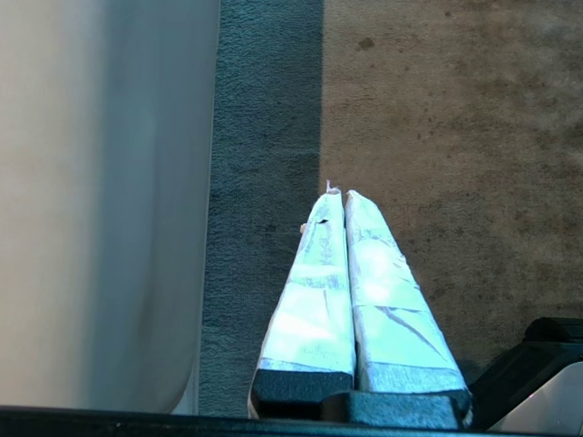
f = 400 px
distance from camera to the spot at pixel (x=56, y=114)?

About 191 millimeters.

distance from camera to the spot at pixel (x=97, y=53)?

About 202 millimeters.

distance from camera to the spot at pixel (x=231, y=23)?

About 643 millimeters.

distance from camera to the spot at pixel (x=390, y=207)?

About 599 millimeters.

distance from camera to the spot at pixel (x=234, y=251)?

About 609 millimeters.

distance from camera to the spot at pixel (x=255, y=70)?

About 633 millimeters.

